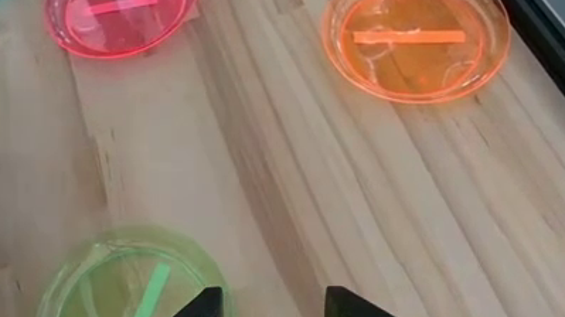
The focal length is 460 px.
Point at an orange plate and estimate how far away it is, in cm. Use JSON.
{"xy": [417, 26], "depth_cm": 41.8}
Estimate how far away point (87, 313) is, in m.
0.358
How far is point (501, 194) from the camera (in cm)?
35.6
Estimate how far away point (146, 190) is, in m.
0.390
